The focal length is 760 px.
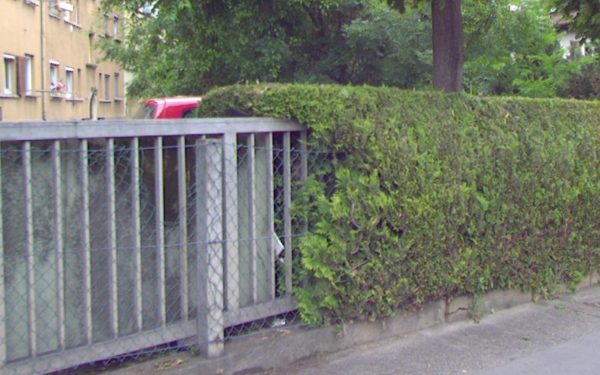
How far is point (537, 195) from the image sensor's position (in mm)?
5849

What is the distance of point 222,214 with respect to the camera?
13.1ft

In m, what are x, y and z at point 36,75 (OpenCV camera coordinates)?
(-8.94, -3.66, 25.22)

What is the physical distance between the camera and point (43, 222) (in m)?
3.52

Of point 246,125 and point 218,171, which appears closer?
point 218,171

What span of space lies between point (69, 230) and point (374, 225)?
1.81 metres

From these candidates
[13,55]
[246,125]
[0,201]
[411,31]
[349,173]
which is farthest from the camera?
[13,55]

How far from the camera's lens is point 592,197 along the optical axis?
21.4 feet

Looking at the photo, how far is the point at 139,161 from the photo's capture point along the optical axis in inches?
144

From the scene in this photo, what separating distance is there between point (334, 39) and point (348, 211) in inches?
395

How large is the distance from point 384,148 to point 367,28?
8.18m

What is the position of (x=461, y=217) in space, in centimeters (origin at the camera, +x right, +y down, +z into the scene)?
(109, 19, 518)

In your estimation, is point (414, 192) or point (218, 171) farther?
point (414, 192)

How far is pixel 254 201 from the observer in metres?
4.42

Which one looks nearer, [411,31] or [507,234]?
[507,234]

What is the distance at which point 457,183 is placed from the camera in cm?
514

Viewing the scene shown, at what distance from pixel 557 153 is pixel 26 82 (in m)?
22.1

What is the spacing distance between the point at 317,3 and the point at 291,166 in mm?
8809

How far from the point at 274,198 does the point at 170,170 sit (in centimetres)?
67

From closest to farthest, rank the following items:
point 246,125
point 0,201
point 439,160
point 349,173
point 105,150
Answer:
point 0,201
point 105,150
point 246,125
point 349,173
point 439,160

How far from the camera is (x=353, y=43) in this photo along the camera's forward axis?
44.7ft

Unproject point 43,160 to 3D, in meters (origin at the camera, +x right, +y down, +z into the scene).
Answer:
(-1.20, -0.12, 3.51)

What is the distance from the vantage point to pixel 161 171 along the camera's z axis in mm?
3895
